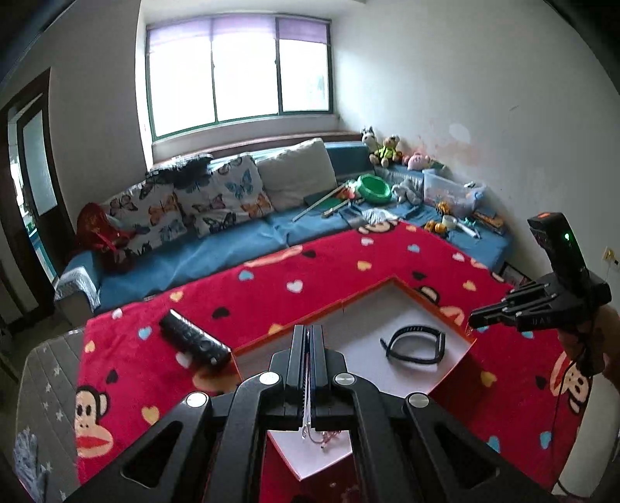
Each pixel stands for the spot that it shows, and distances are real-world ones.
- What's the spatial distance between the spot at (142, 120) and the spot at (393, 190)?
- 6.6 feet
- Which sits closer to the camera, the spot at (130, 277) or the spot at (393, 190), in this frame?
- the spot at (130, 277)
- Is the camera more than 3 feet away from the spot at (337, 124)? (yes/no)
- yes
- Less than 0.5 feet from the camera: is that where the spot at (291, 326) is? (yes/no)
- no
- what is distance of the spot at (163, 252) to the camera
- 4.1 feet
- Please tell me the depth of the spot at (142, 120) as seen from the camera.
- 4.0 feet
